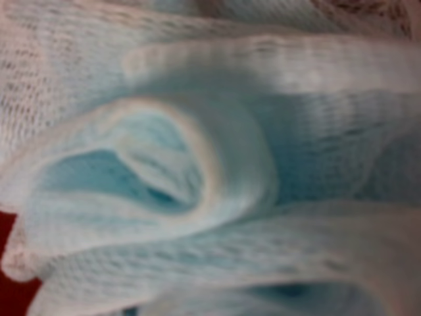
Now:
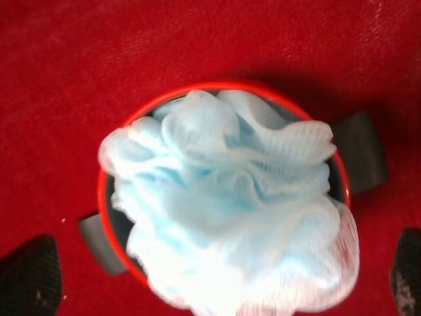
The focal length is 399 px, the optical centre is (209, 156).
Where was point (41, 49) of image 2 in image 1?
out of view
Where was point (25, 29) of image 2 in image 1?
out of view
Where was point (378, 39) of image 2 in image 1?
out of view
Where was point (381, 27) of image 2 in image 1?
out of view
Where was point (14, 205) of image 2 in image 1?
out of view
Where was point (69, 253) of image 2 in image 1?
out of view
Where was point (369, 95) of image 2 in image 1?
out of view
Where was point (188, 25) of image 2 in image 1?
out of view
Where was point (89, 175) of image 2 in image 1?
out of view
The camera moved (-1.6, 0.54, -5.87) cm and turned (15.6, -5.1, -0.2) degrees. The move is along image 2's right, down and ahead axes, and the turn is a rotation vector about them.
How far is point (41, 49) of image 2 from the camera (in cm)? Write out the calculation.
In image 1: out of view, so can't triangulate
Estimated depth ≈ 28.4 cm
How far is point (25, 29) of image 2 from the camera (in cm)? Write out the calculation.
In image 1: out of view, so can't triangulate
Estimated depth ≈ 28.0 cm
